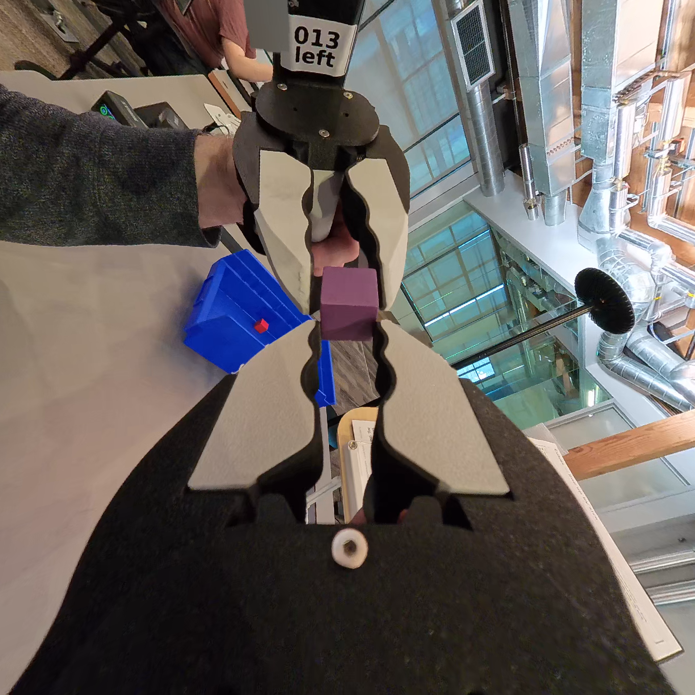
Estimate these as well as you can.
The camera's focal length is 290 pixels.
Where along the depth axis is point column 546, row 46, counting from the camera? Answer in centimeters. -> 236
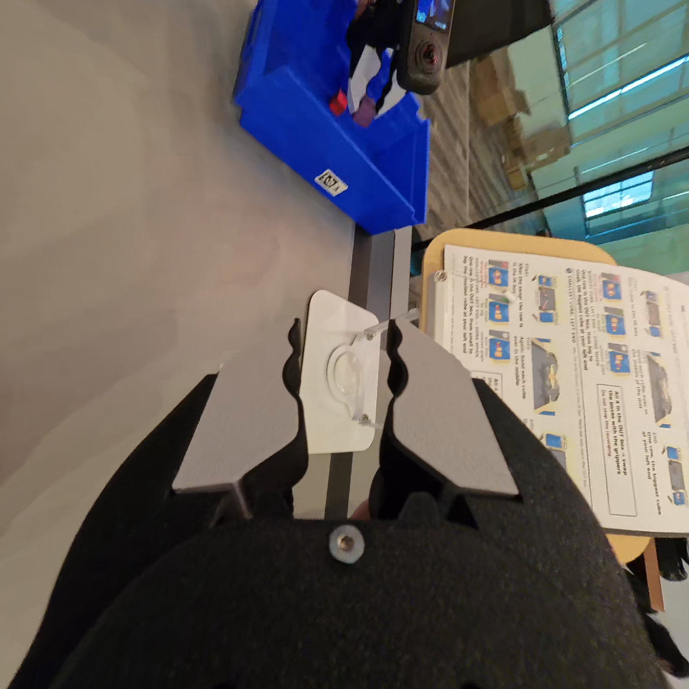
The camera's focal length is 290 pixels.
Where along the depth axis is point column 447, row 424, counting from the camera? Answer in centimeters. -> 8
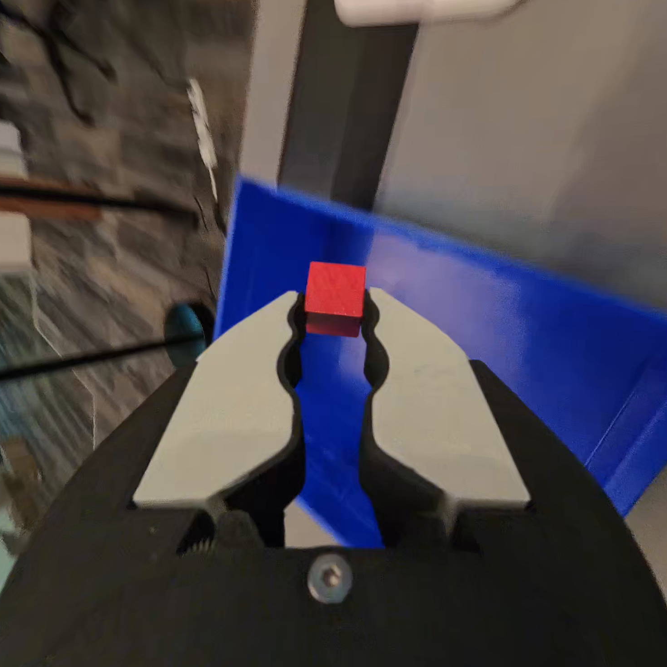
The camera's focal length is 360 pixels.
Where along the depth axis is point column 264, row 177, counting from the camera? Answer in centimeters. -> 38
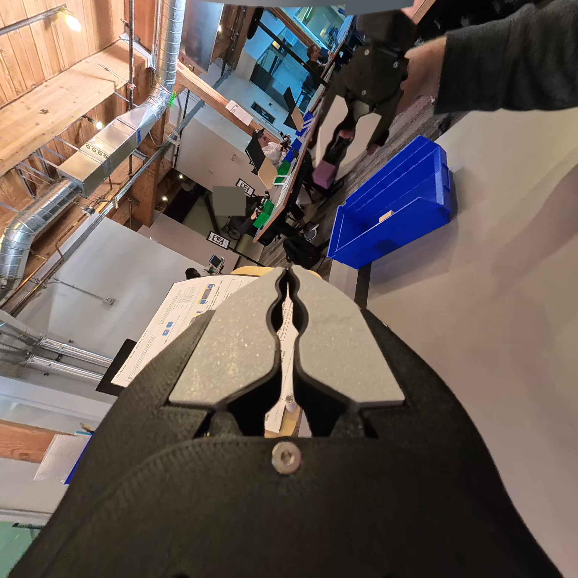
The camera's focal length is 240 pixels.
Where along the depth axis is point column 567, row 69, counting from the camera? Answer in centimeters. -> 27
